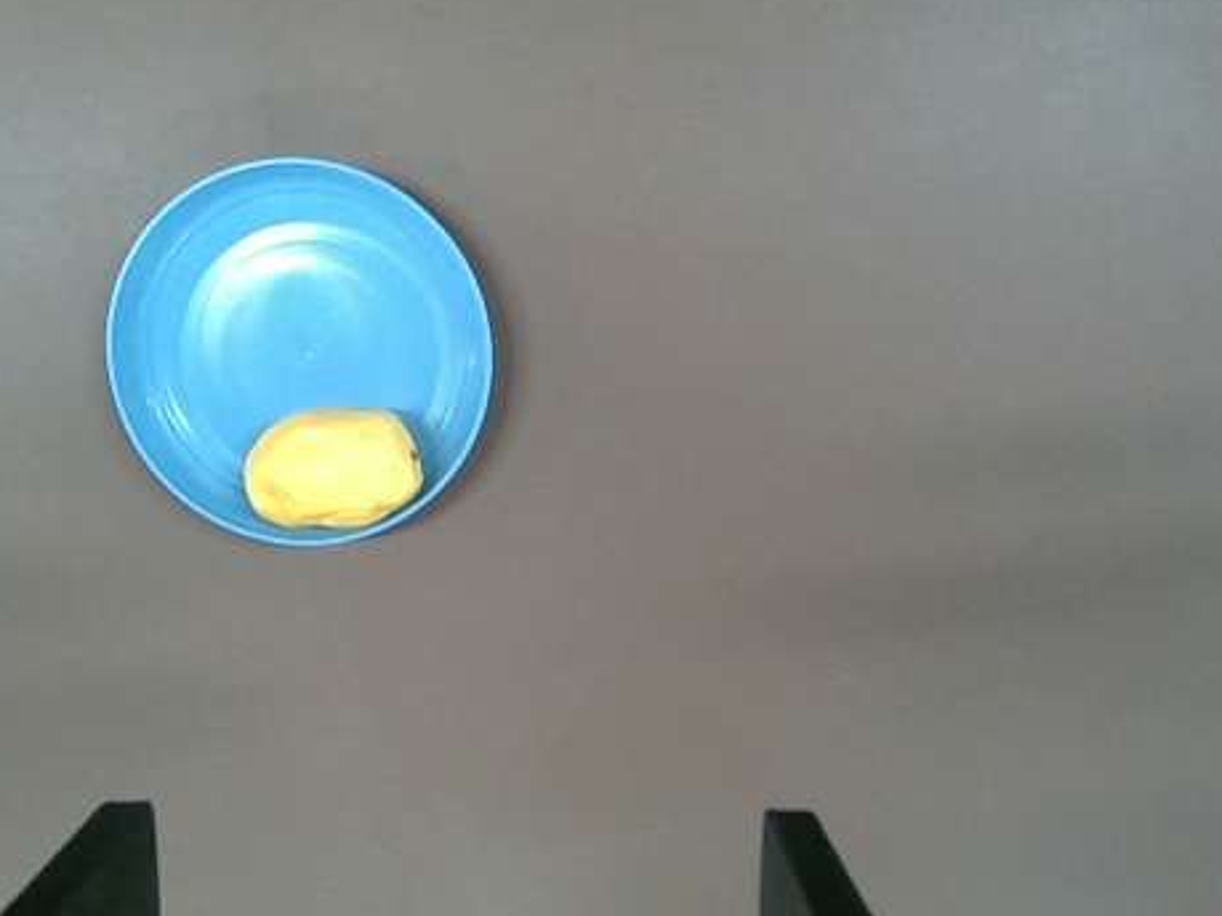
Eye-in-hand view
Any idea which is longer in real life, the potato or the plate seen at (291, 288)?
plate
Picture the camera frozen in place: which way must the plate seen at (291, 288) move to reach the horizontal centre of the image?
right
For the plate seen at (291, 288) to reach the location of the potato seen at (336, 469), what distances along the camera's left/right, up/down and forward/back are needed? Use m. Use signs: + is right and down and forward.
+0.030, +0.096, -0.030
